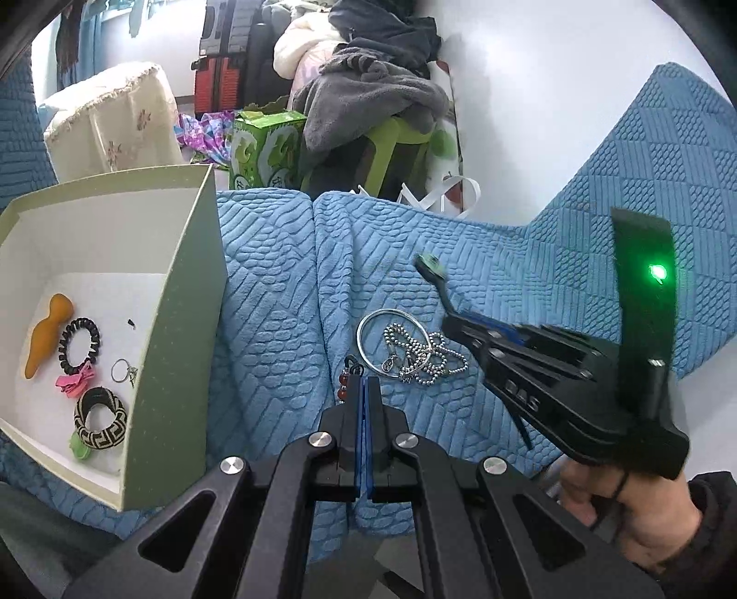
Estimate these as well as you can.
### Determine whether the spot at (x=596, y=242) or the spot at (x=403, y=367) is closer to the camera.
spot at (x=403, y=367)

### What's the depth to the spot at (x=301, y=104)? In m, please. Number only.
0.666

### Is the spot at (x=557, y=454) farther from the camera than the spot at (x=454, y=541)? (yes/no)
Yes.

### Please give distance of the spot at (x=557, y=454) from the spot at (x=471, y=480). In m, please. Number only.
0.255

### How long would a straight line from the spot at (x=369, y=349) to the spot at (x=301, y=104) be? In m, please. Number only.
0.795

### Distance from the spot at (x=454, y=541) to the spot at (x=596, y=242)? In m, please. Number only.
0.449

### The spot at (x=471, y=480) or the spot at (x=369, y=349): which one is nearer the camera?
spot at (x=471, y=480)

